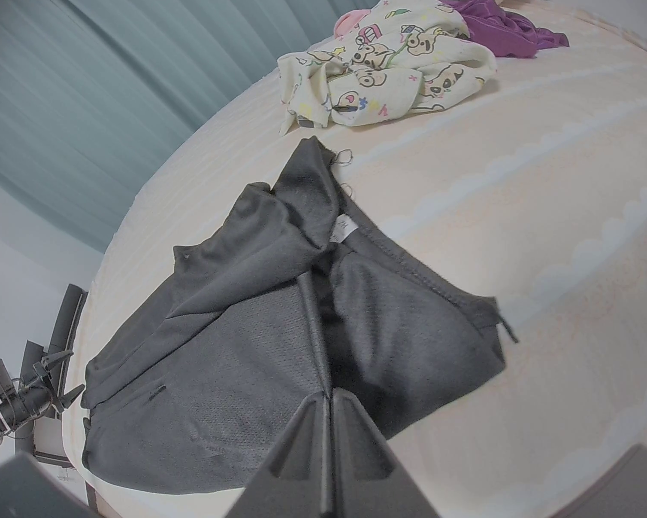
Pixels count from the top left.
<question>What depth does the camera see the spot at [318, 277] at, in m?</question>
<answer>0.128</answer>
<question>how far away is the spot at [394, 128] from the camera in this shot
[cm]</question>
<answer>18.5</answer>
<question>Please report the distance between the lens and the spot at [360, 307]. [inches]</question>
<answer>4.2</answer>
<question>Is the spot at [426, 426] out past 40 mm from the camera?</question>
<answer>yes</answer>
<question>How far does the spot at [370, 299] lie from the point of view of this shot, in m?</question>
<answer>0.107</answer>
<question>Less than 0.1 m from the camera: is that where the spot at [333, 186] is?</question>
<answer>no</answer>
